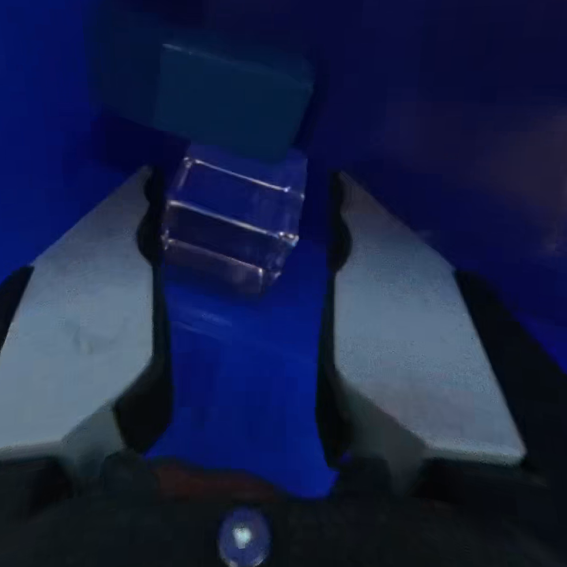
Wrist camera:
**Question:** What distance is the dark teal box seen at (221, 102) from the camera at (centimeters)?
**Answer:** 11.5 cm

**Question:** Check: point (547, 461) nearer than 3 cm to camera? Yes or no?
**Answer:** no

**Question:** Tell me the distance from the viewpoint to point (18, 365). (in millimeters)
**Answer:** 72 mm

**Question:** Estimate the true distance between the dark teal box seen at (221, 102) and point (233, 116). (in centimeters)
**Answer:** 0.5 cm

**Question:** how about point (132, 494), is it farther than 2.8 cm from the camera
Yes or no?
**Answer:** yes

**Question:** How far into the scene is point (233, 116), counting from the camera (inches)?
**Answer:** 4.6 in

